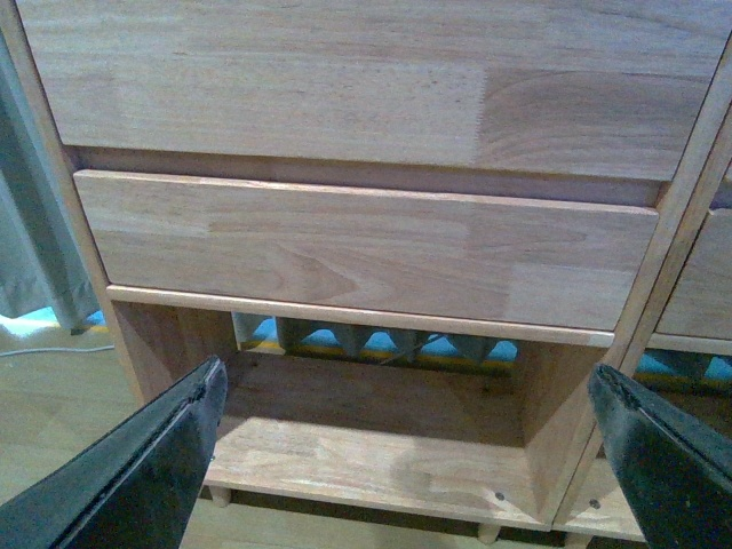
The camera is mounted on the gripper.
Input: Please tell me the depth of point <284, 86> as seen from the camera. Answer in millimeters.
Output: 369 millimeters
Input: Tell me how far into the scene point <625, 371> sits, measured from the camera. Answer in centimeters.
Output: 48.0 centimeters
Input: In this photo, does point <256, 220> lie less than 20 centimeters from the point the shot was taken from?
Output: No
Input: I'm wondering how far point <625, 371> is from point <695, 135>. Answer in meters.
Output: 0.247 meters
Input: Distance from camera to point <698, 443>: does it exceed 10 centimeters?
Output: No
